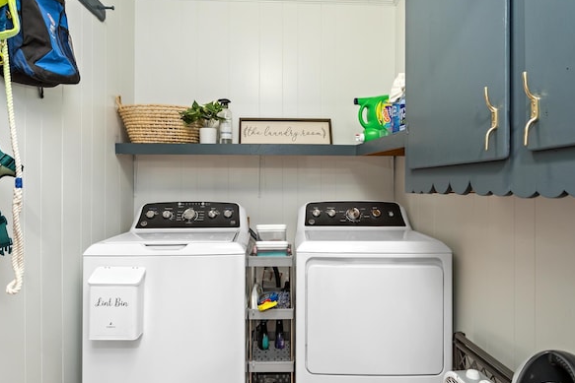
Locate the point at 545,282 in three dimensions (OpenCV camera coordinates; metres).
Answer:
(0.69, 0.24, 1.00)

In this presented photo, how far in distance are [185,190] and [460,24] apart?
1.65 metres

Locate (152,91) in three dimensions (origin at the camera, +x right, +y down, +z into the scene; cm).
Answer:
(-76, -57, 213)

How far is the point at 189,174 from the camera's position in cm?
214

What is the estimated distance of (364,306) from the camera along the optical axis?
1.40 metres

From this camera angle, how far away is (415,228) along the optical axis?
1885 mm

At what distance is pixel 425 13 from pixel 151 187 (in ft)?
5.41

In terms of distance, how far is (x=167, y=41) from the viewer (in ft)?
6.99

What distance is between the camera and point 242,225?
1804 mm

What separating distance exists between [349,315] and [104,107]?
1.40m

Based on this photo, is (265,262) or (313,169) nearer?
(265,262)

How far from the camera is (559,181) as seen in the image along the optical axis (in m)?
0.59

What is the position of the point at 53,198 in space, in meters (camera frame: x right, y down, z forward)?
(-0.81, 0.02, 1.31)

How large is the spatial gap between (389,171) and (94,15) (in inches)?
65.3

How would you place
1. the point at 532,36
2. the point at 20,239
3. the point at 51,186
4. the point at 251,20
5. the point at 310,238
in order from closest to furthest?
the point at 532,36 → the point at 20,239 → the point at 51,186 → the point at 310,238 → the point at 251,20

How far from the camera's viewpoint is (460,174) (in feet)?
2.90

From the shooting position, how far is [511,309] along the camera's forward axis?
3.77ft

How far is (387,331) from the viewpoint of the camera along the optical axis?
1388mm

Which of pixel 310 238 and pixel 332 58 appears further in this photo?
pixel 332 58

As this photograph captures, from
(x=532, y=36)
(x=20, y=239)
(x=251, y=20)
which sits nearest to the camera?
(x=532, y=36)

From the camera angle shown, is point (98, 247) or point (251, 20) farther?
point (251, 20)

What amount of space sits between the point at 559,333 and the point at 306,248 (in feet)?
2.61

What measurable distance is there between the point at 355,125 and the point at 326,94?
0.25m
